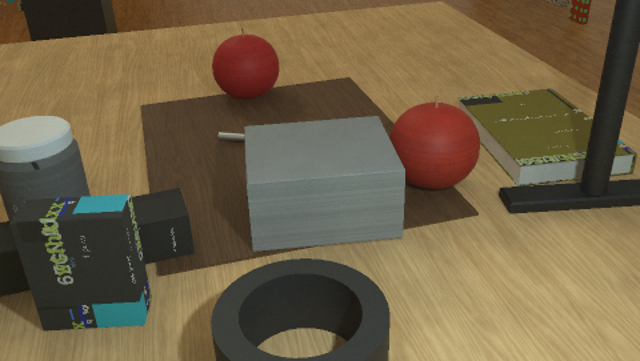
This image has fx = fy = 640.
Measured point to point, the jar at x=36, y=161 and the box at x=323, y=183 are 22.9 cm apart.
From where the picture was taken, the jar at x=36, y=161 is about 50.4 cm away.
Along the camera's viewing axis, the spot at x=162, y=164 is 66.2 cm out.
